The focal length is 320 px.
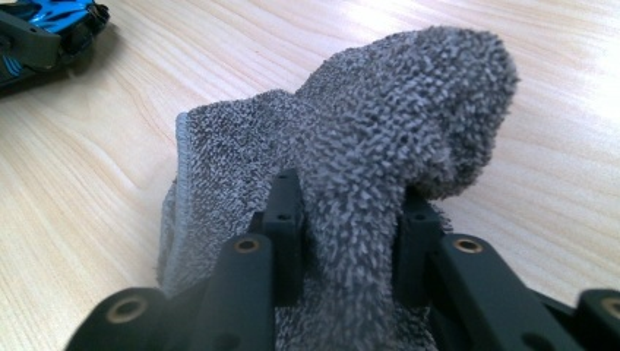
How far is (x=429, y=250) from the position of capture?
0.075 m

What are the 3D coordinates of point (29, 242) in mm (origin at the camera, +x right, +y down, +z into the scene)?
(-139, 33, 157)

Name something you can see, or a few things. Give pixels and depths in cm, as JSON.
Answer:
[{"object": "car", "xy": [44, 22], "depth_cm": 18.8}]

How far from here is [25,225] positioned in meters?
0.162

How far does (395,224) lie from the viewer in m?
0.077

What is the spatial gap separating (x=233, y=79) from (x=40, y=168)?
0.394 ft

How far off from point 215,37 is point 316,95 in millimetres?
114

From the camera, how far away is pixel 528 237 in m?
0.122

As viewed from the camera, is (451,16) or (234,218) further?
(451,16)

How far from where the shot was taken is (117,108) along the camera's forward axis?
0.626ft

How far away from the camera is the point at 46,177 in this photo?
0.175 meters

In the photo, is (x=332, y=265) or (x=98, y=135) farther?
(x=98, y=135)

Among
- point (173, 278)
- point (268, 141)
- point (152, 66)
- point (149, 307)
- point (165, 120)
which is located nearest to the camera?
point (149, 307)

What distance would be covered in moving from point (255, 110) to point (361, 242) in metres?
0.103

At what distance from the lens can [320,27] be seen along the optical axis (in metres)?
0.196

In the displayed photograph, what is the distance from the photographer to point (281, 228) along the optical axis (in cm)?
7.5

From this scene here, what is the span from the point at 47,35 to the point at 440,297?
0.229 m

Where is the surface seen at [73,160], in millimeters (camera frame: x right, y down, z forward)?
(-132, -9, 177)
